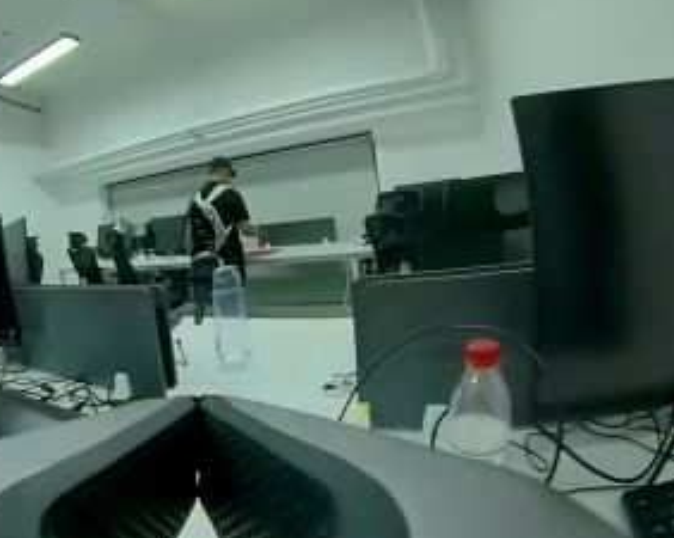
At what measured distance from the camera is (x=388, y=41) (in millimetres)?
3045

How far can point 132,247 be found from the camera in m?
4.01

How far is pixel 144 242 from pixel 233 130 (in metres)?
2.01

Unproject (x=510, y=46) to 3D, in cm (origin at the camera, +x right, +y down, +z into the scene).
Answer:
(127.6, -141.6, 224.3)

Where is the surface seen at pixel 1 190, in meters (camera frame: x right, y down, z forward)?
(-4.030, -0.900, 3.008)

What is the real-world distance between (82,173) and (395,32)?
4019mm

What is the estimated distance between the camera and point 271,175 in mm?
3748

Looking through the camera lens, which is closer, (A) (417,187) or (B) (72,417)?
(B) (72,417)

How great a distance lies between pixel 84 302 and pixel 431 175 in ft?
10.57

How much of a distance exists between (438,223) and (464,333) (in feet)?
2.53

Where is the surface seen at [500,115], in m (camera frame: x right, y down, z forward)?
(1.330, -1.120, 2.742)

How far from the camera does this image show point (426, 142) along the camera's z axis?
3.34 meters

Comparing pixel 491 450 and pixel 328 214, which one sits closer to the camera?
pixel 491 450

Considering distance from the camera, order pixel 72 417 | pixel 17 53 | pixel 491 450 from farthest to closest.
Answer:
pixel 17 53
pixel 72 417
pixel 491 450

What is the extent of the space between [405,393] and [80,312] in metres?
0.68

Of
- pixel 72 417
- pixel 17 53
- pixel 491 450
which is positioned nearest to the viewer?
pixel 491 450

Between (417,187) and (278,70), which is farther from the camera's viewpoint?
(278,70)

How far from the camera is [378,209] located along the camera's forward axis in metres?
2.71

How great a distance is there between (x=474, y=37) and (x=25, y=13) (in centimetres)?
414.9

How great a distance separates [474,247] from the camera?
123.9cm

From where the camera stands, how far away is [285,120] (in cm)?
326.3

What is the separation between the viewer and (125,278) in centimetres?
279.8

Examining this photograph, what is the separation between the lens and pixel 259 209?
12.586ft
